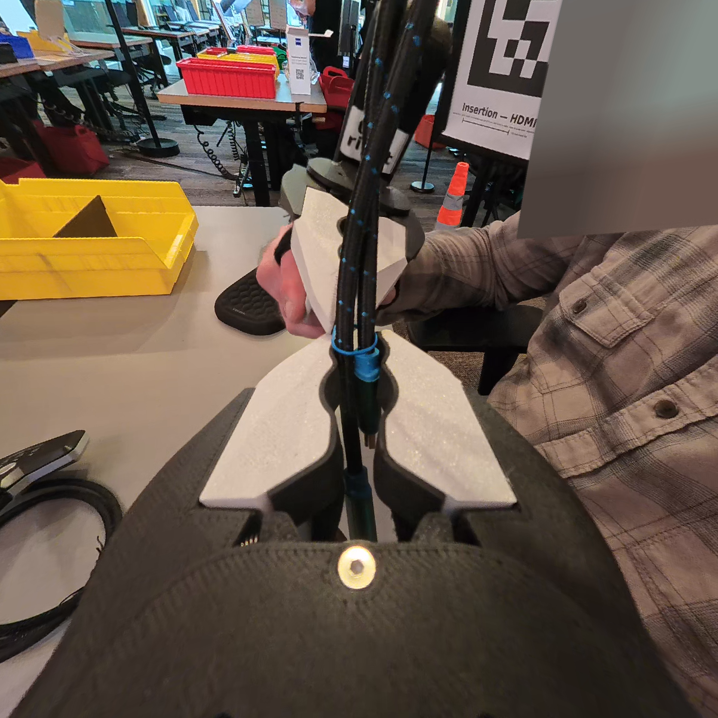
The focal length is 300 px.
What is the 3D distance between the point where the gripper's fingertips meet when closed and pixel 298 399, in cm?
6.2

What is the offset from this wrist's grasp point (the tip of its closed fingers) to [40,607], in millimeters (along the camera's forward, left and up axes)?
(92, 249, -204)

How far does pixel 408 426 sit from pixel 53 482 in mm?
381

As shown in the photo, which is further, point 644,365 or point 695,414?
point 644,365

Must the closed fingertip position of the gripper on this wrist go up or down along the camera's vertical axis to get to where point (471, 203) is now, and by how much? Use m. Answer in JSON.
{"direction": "up", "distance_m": 0.329}

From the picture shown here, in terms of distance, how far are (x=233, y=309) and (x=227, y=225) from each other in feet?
1.067

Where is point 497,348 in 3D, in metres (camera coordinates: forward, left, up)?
(0.422, -0.195, 0.014)

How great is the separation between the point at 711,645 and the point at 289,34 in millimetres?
2224

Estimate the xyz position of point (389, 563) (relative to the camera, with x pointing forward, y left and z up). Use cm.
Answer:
(4.9, -0.5, -3.4)

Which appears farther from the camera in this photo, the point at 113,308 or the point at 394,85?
the point at 113,308

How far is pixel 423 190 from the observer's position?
117.98 inches

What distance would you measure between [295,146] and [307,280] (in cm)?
301.6

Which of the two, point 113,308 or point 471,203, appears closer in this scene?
point 113,308

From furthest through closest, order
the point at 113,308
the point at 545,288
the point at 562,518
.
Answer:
the point at 113,308 → the point at 545,288 → the point at 562,518

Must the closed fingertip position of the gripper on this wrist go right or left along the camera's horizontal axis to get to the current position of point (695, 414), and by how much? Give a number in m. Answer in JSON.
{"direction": "right", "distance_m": 0.214}

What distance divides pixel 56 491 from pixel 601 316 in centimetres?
51.9

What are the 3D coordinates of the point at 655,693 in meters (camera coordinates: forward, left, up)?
(0.040, -0.040, -0.045)

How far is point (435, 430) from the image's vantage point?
0.258ft

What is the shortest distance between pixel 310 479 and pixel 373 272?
69 mm

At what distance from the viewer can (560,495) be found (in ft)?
0.209

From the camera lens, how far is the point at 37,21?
2.258 metres

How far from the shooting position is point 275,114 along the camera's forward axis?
4.839 feet

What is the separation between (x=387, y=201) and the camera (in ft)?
0.637

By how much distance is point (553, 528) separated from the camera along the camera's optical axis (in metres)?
0.058

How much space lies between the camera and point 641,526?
0.204 metres

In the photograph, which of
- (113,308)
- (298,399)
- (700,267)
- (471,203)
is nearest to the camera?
(298,399)

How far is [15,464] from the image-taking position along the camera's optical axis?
26.2 centimetres
